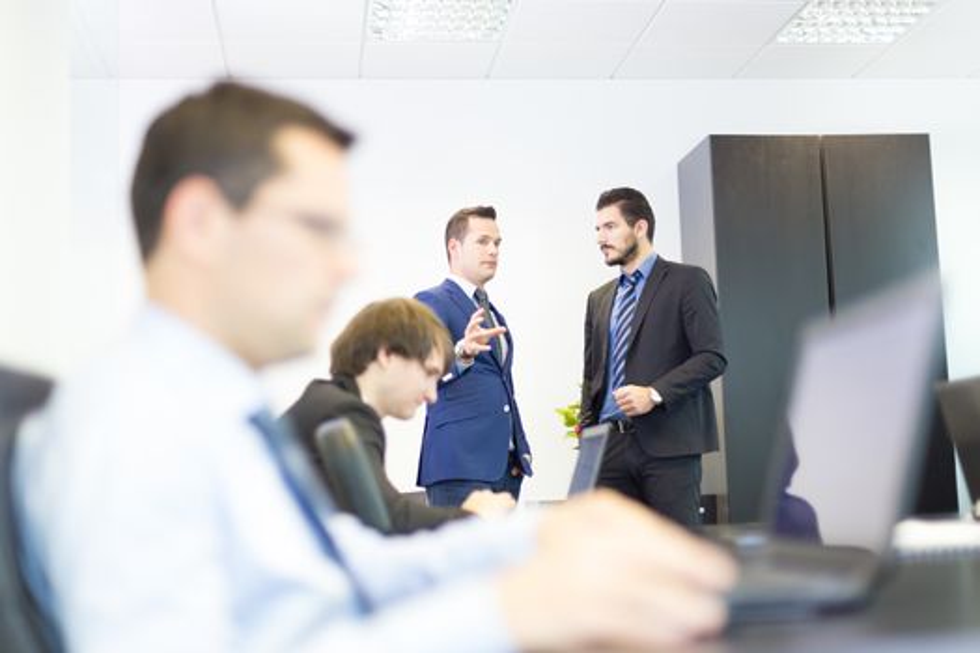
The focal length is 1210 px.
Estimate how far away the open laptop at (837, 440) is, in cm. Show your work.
Edges: (923, 273), (771, 616)
Real size ~ 33.2 cm
Size in the image = sqrt((923 - 771)**2 + (616 - 273)**2) = 375 px
Distance = focal length * real size / size in the image = 1210 * 33.2 / 375 = 107.1 cm
